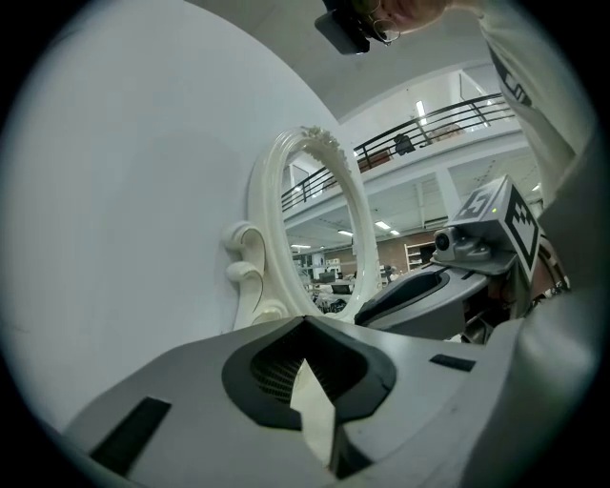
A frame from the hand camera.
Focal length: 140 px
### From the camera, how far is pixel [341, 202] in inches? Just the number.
120.9

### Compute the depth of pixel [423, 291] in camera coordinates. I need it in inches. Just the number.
4.8

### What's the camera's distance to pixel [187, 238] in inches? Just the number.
7.2

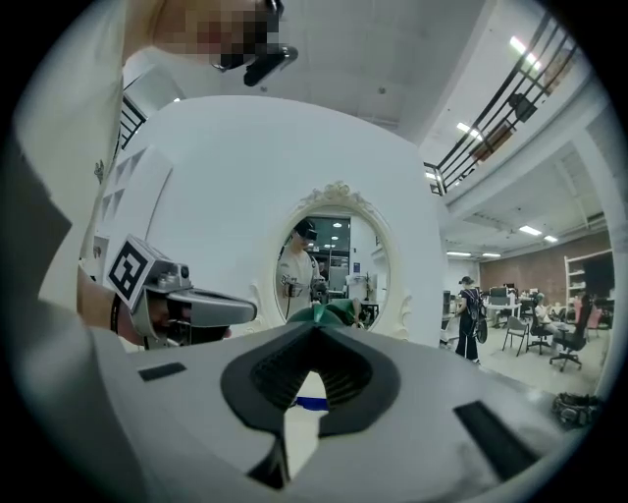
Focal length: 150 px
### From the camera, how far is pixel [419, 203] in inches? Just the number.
24.0

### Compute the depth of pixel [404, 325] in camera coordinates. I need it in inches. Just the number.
18.5

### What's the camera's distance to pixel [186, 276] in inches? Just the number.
6.9

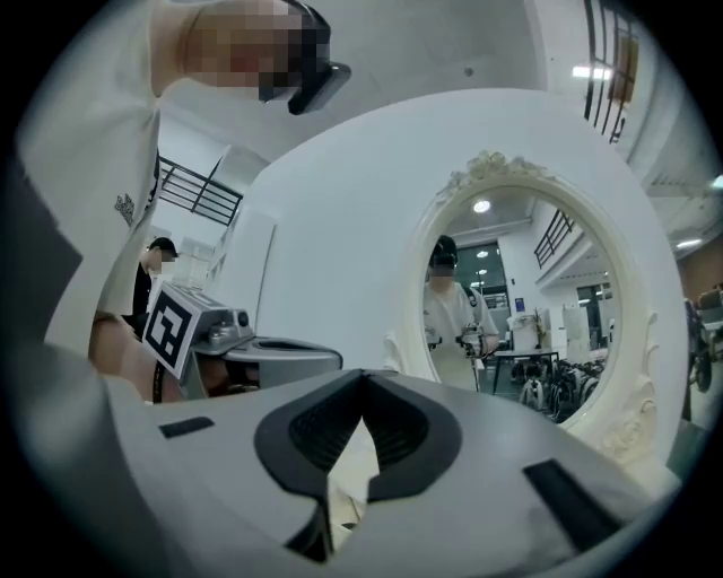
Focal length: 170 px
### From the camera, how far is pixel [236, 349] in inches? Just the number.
5.0

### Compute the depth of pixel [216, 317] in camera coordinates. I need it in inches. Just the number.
5.5

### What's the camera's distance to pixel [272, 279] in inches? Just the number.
36.3

